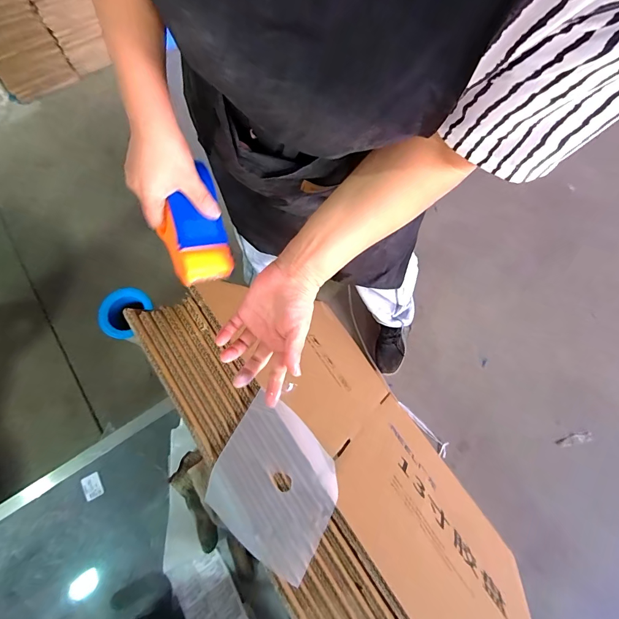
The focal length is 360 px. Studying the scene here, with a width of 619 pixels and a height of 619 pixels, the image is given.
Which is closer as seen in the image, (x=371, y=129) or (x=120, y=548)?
(x=371, y=129)

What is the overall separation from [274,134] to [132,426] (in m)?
0.579

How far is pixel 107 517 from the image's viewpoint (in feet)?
2.028

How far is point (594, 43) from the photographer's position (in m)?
0.180

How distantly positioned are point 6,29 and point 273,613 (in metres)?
1.799

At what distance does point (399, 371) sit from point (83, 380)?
3.213ft

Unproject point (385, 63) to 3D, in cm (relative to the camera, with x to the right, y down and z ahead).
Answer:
(4.4, -14.2, 21.1)

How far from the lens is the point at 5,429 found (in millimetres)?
1089

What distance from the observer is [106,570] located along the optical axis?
0.589 meters

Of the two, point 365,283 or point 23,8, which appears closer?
point 365,283

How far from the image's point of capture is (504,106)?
248 mm

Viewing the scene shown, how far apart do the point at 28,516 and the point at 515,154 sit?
0.863 meters

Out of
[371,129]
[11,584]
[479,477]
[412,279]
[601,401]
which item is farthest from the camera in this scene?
[601,401]

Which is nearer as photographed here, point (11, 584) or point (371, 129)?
point (371, 129)

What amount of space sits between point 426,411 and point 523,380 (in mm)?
344

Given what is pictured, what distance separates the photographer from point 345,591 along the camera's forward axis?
0.439 meters

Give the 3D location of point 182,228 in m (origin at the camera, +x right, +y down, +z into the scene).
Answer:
(-0.147, -0.093, 0.418)

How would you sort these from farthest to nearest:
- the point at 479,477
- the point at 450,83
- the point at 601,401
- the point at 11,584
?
the point at 601,401 > the point at 479,477 > the point at 11,584 > the point at 450,83

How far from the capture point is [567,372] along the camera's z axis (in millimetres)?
1195

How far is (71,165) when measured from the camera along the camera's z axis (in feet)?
4.421

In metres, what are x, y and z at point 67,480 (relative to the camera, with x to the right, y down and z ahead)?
(-0.423, 0.298, 0.628)

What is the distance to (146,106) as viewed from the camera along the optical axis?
1.190ft

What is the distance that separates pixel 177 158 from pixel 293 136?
15.4 cm
